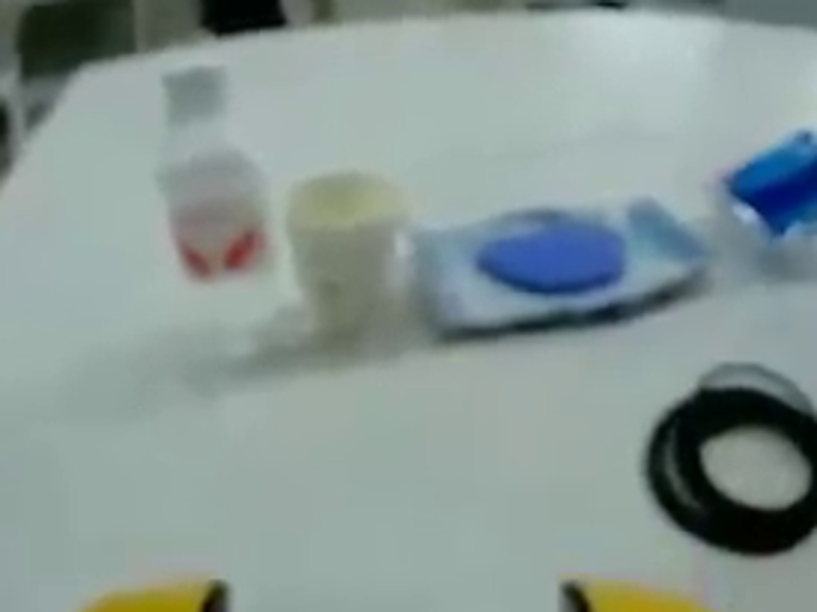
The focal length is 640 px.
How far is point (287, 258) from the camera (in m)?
0.457
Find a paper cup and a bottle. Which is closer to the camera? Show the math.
Paper cup: pixel (347, 213), depth ~ 35.6 cm
Bottle: pixel (216, 207), depth ~ 31.1 cm
Compare the depths: 31.1 < 35.6
Closer to the camera: bottle
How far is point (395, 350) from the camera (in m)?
0.376
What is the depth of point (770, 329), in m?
0.374
